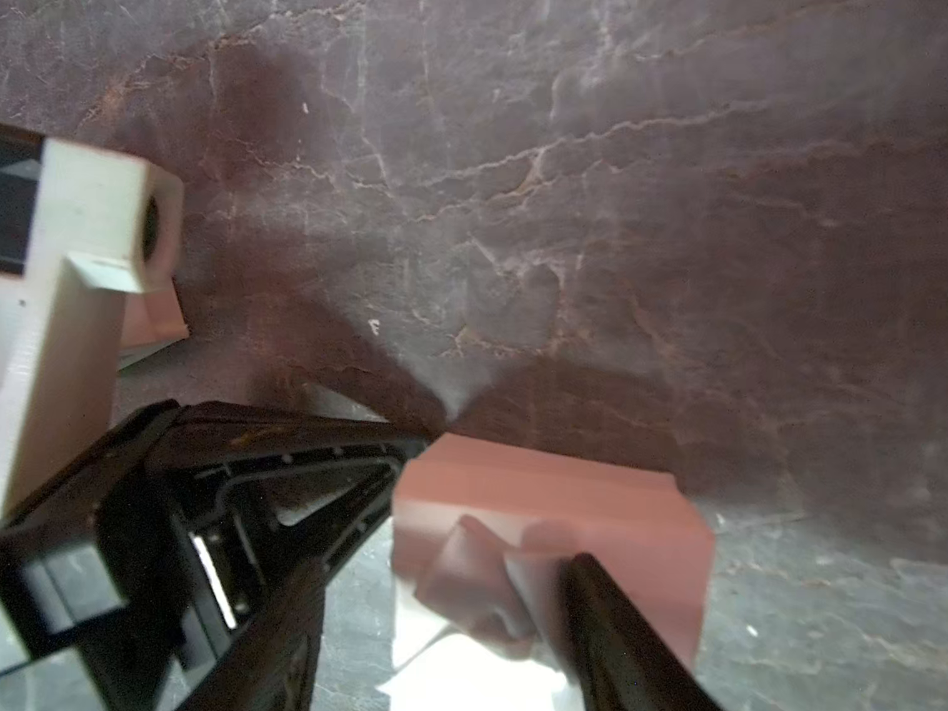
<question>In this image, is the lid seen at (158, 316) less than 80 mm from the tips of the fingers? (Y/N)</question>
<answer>N</answer>
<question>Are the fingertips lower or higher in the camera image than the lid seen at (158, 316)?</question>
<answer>lower</answer>
